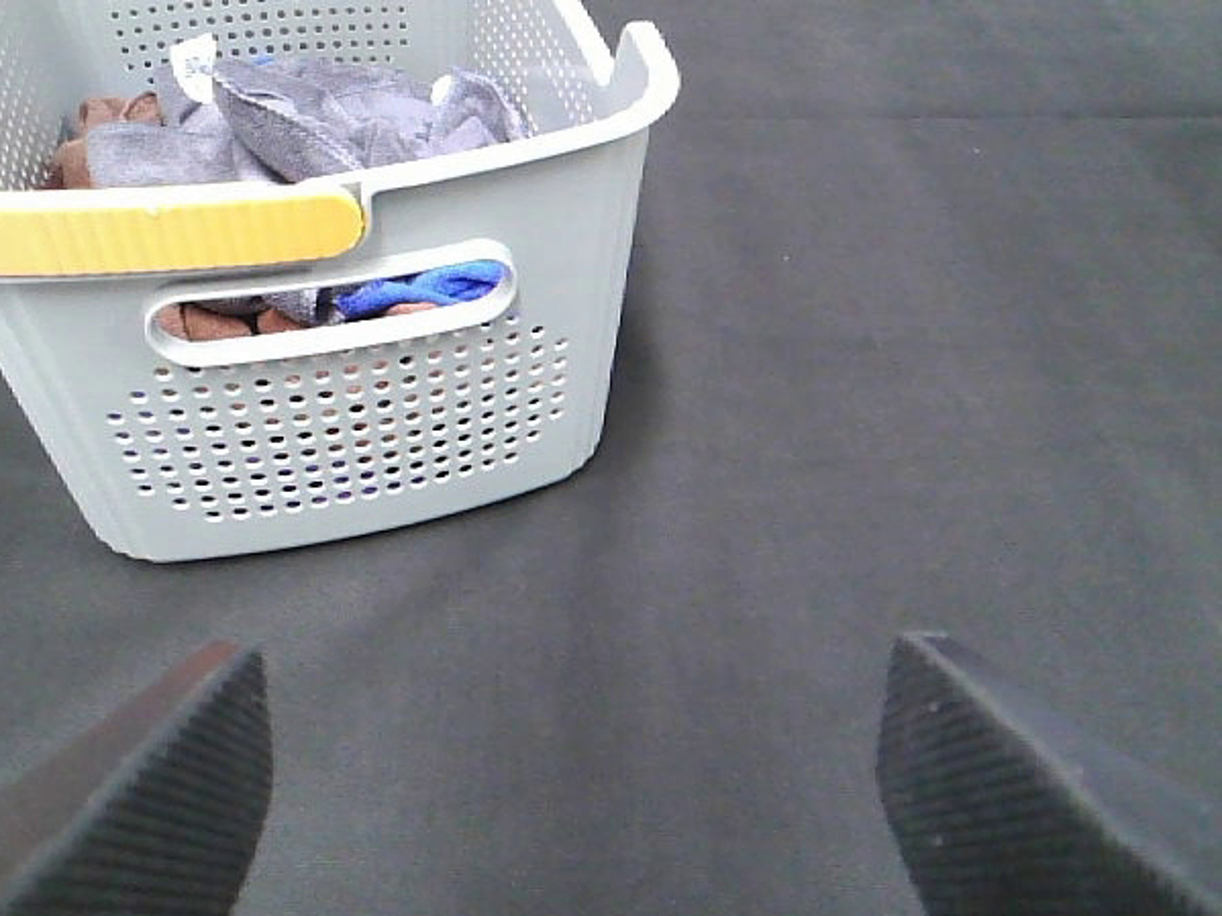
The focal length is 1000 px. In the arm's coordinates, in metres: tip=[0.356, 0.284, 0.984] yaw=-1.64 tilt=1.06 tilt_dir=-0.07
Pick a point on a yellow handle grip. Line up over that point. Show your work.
Yellow handle grip: at (149, 233)
Spot straight below the gripper: below the picture
Error right in the picture ~ -0.120 m
Error up in the picture ~ 0.180 m
Picture right, in the arm's axes = (cos(yaw), sin(yaw)) = (cos(-1.64), sin(-1.64)) = (-0.069, -0.998)
Picture up, in the arm's axes = (-sin(yaw), cos(yaw)) = (0.998, -0.069)
Move = error right * picture right + error up * picture up = -0.120 * (-0.069, -0.998) + 0.180 * (0.998, -0.069) = (0.188, 0.107) m
Goal = tip + move = (0.356, 0.284) + (0.188, 0.107) = (0.544, 0.391) m
Length of the move = sqrt(0.188**2 + 0.107**2) = 0.216 m
Lined up to begin with (within 0.02 m)? 0.216 >= 0.02, so no
